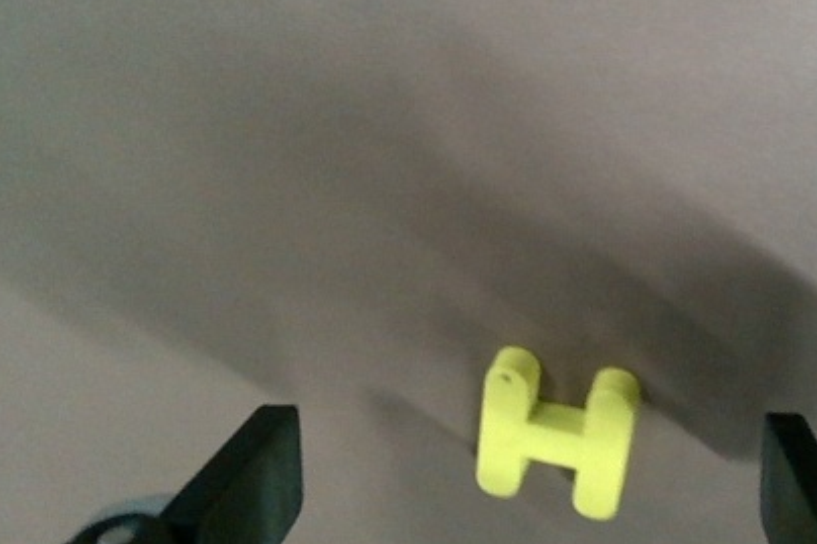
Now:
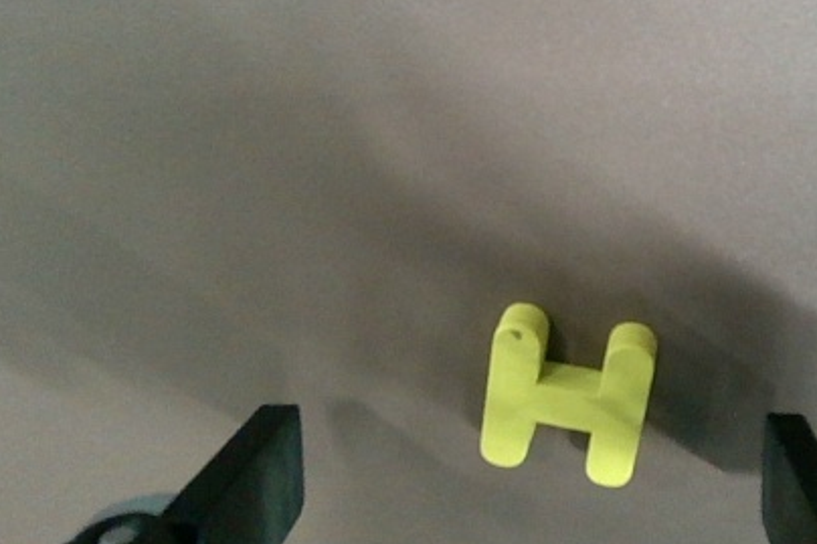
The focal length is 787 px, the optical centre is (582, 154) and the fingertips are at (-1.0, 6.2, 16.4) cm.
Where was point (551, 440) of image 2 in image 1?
[541, 473]
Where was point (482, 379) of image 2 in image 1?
[480, 413]
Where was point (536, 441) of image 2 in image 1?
[528, 475]
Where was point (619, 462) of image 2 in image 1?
[605, 496]
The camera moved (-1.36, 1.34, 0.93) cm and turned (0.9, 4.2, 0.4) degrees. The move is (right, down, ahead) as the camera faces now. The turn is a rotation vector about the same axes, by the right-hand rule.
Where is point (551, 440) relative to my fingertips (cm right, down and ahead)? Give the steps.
In image 1: (541, 473)
Lens distortion: small
With the camera's turn undone = (541, 473) rotated by (-0.9, -4.2, -0.4) degrees = (485, 490)
Parallax in x = 485 − 551 = -66 px
Pixels from centre = 485 − 582 = -97 px
Depth = (focal length × move right − pixels from centre × move ahead) ÷ parallax = (787 × (-1.36) − (-97) × 0.93) ÷ (-66) = (-1070.32 − (-90.21)) ÷ (-66) = -980.11 ÷ (-66) = 14.9 cm
Right of the camera = (x − centre x) × depth ÷ focal length = (551 − 582) × 14.9 ÷ 787 = -0.6 cm
Down from the camera = (y − centre y) × depth ÷ focal length = (440 − 154) × 14.9 ÷ 787 = 5.4 cm
Offset = (right, down, depth) − fingertips = (-0.6, 5.4, 14.9) − (-1.0, 6.2, 16.4) = (0.4, -0.8, -1.5) cm
Would the fingertips close on that exact spot? yes
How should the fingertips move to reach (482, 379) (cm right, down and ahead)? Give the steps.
In image 1: (480, 413)
Lens distortion: small
With the camera's turn undone = (480, 413) rotated by (-0.9, -4.2, -0.4) degrees = (422, 431)
Parallax in x = 422 − 482 = -60 px
Pixels from centre = 422 − 582 = -160 px
Depth = (focal length × move right − pixels from centre × move ahead) ÷ parallax = (787 × (-1.36) − (-160) × 0.93) ÷ (-60) = (-1070.32 − (-148.8)) ÷ (-60) = -921.52 ÷ (-60) = 15.4 cm
Right of the camera = (x − centre x) × depth ÷ focal length = (482 − 582) × 15.4 ÷ 787 = -2.0 cm
Down from the camera = (y − centre y) × depth ÷ focal length = (379 − 154) × 15.4 ÷ 787 = 4.4 cm
Offset = (right, down, depth) − fingertips = (-2.0, 4.4, 15.4) − (-1.0, 6.2, 16.4) = (-1.0, -1.8, -1.0) cm
Would the fingertips close on that exact spot? no
